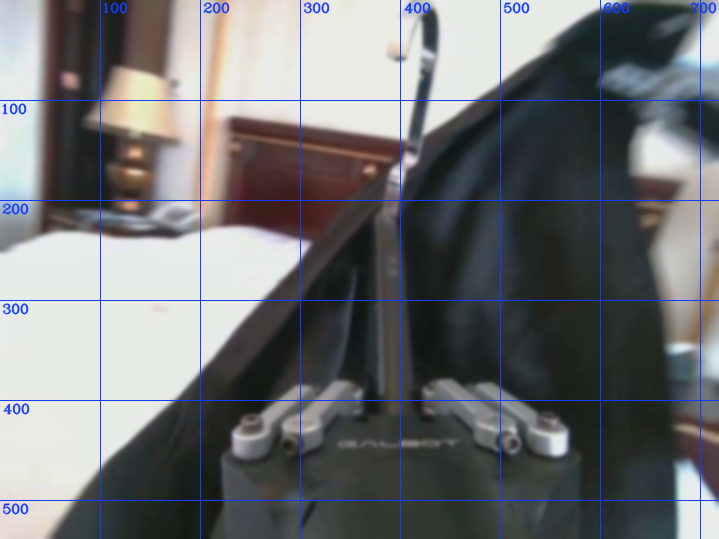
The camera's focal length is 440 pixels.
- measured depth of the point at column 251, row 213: 227 cm
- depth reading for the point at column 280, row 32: 214 cm
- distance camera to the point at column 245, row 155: 223 cm
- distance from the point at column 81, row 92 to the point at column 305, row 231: 226 cm
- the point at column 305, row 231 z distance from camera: 214 cm
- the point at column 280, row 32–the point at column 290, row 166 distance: 66 cm
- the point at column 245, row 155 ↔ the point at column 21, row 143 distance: 193 cm
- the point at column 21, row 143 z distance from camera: 300 cm
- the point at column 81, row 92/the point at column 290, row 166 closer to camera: the point at column 290, row 166
